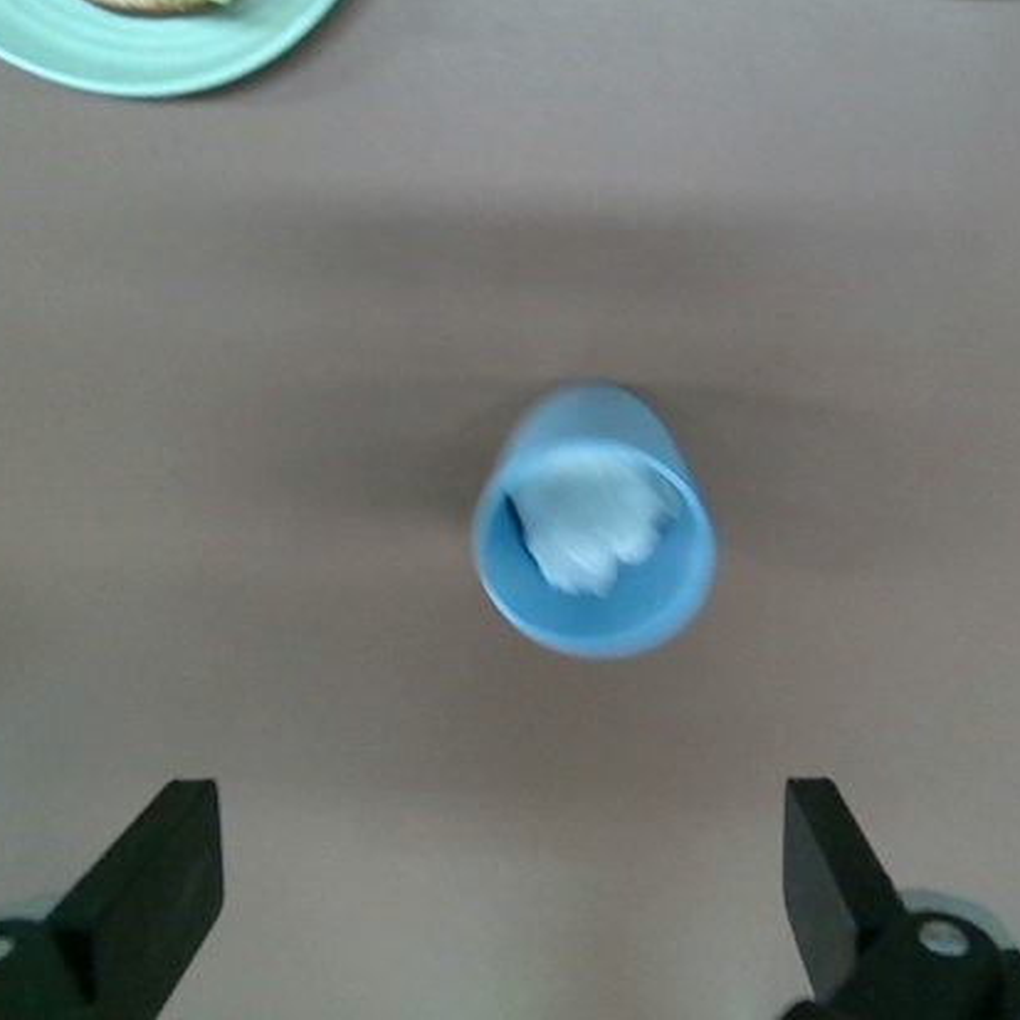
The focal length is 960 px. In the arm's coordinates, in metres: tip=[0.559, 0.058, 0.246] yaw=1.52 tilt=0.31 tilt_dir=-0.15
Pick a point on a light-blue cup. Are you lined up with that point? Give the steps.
Light-blue cup: at (589, 416)
Spot straight below the gripper: (557, 350)
Offset right in the picture ≈ 0.013 m
Offset up in the picture ≈ -0.007 m
Picture right, in the arm's axes = (cos(yaw), sin(yaw)) = (cos(1.52), sin(1.52)) = (0.051, 0.999)
Picture up, in the arm's axes = (-sin(yaw), cos(yaw)) = (-0.999, 0.051)
Move = offset right × picture right + offset up × picture up = 0.013 × (0.051, 0.999) + (-0.007) × (-0.999, 0.051) = (0.008, 0.013) m
New position = tip + move = (0.559, 0.058) + (0.008, 0.013) = (0.567, 0.071) m
Length of the move = √(0.008² + 0.013²) = 0.015 m
Lined up (within 0.02 m)? 0.015 < 0.02, so yes
